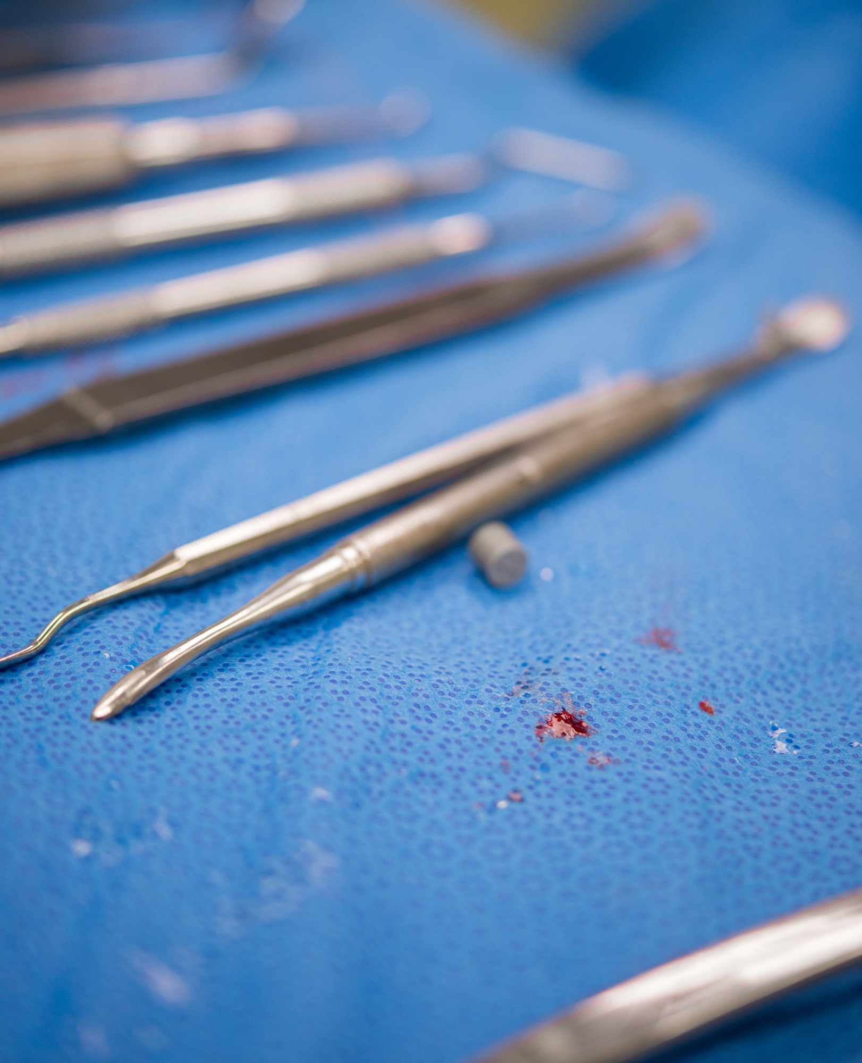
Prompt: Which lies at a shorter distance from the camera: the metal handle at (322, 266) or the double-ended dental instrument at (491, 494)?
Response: the double-ended dental instrument

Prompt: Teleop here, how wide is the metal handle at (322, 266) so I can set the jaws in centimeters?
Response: 0.8 cm

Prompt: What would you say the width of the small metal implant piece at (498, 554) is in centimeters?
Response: 0.8 cm

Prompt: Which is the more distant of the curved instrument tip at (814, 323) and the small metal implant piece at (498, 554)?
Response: the curved instrument tip

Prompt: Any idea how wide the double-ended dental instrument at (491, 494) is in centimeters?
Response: 0.9 cm

